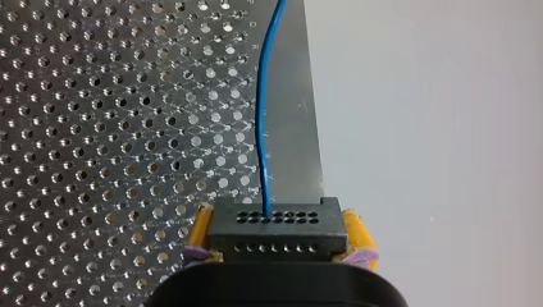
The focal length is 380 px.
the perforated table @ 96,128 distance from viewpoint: 0.342 meters
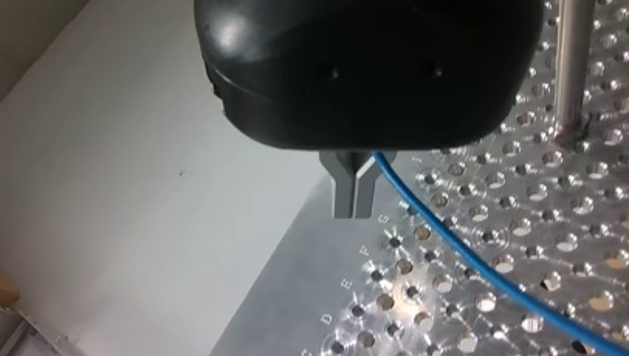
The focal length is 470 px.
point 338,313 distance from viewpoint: 0.230 meters
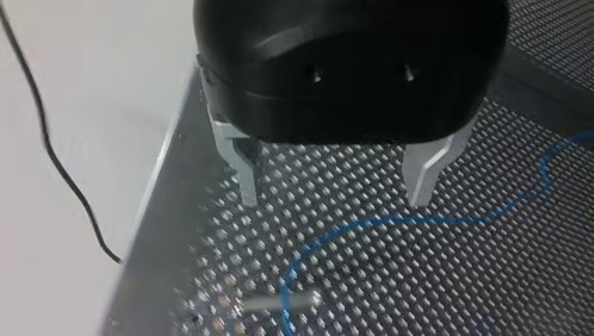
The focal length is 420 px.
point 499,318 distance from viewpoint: 0.532 meters
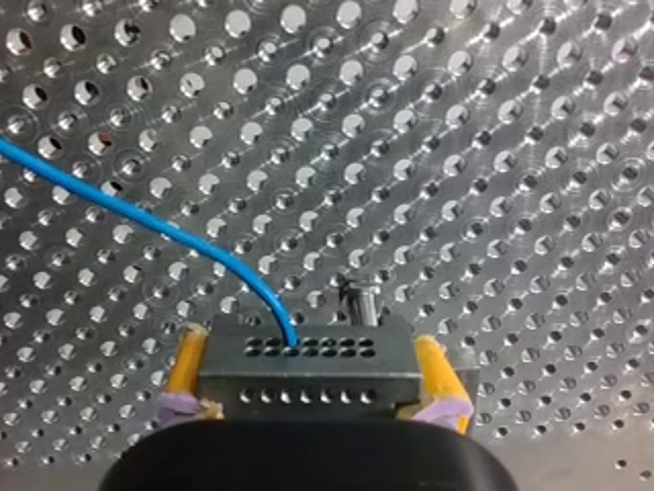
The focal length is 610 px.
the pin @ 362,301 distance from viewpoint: 0.266 meters
